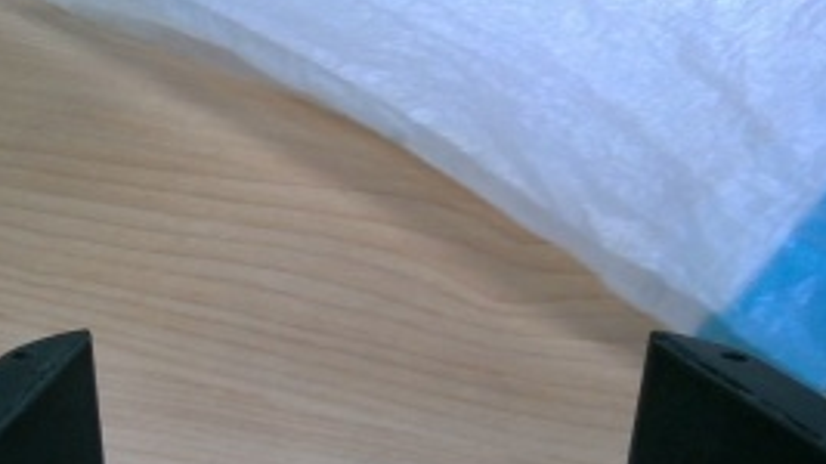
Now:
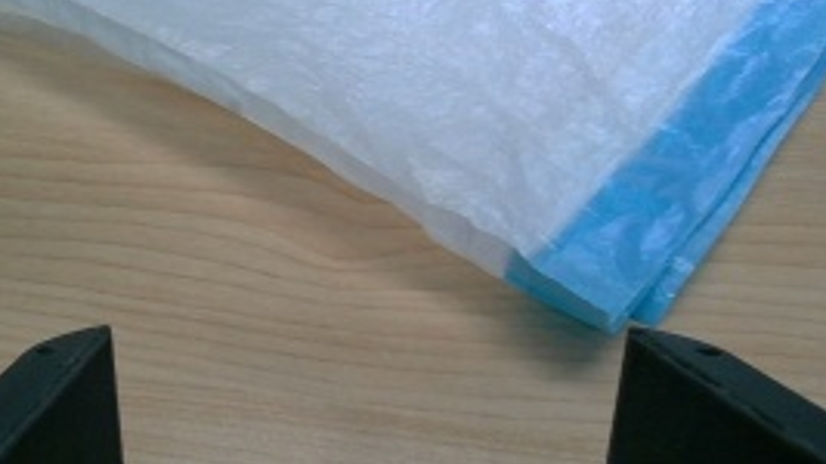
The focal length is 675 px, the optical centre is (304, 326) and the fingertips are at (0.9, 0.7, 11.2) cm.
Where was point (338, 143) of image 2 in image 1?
[512, 184]
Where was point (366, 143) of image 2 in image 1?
[540, 185]
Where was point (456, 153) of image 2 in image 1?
[631, 200]
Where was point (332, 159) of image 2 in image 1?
[505, 200]
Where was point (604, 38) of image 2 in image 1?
[768, 81]
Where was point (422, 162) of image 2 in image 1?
[598, 209]
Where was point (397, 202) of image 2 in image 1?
[574, 250]
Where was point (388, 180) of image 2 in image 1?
[566, 227]
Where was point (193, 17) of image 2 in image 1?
[347, 38]
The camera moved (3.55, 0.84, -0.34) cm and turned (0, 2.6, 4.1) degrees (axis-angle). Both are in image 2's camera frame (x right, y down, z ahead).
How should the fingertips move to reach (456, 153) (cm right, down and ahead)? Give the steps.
In image 1: (631, 200)
Lens distortion: small
Corrected for the turn = (631, 200) rotated by (0, -2.6, -4.1) degrees = (584, 181)
Parallax in x = 584 - 456 = 128 px
Pixels from centre = 584 - 304 = 280 px
Depth = (focal length * move right - pixels from centre * move ahead) / parallax = (675 * 3.55 - 280 * (-0.34)) / 128 = (2396.25 - (-95.2)) / 128 = 2491.45 / 128 = 19.5 cm
Right of the camera = (x - centre x) * depth / focal length = (456 - 304) * 19.5 / 675 = 4.4 cm
Down from the camera = (y - centre y) * depth / focal length = (153 - 326) * 19.5 / 675 = -5.0 cm
Offset = (right, down, depth) - fingertips = (4.4, -5.0, 19.5) - (0.9, 0.7, 11.2) = (3.5, -5.7, 8.3) cm
Between the fingers? no
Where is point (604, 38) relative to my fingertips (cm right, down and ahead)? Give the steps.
In image 1: (768, 81)
Lens distortion: small
Corrected for the turn = (768, 81) rotated by (0, -2.6, -4.1) degrees = (706, 57)
Parallax in x = 706 - 604 = 102 px
Pixels from centre = 706 - 304 = 402 px
Depth = (focal length * move right - pixels from centre * move ahead) / parallax = (675 * 3.55 - 402 * (-0.34)) / 102 = (2396.25 - (-136.68)) / 102 = 2532.93 / 102 = 24.8 cm
Right of the camera ≈ 11.2 cm
Down from the camera ≈ -10.7 cm
Offset = (right, down, depth) - fingertips = (11.2, -10.7, 24.8) - (0.9, 0.7, 11.2) = (10.3, -11.4, 13.6) cm
Between the fingers? no
